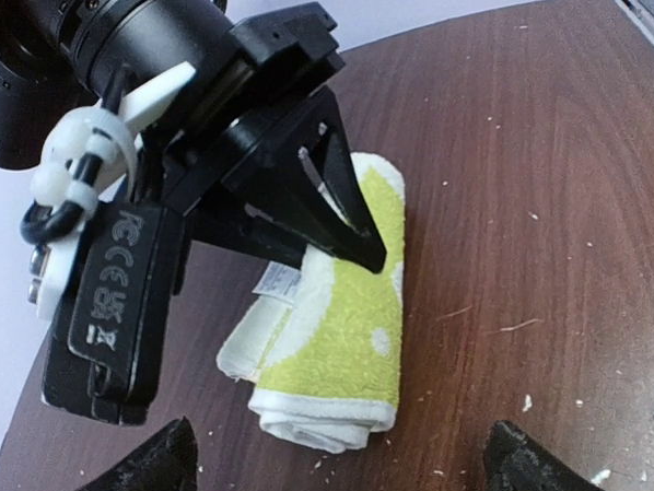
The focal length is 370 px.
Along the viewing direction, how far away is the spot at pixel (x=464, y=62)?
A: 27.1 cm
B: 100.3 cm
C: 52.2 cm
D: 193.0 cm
A: 27.1 cm
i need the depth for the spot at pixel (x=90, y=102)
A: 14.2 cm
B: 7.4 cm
A: 14.2 cm
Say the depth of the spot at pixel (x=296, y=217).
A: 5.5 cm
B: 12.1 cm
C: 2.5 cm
B: 12.1 cm
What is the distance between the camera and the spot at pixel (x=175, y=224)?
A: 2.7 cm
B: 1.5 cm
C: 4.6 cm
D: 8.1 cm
D: 8.1 cm
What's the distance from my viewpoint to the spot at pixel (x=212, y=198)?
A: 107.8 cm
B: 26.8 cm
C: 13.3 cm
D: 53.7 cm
C: 13.3 cm
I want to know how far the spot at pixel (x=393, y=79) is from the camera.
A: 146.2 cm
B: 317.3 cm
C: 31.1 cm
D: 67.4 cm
C: 31.1 cm
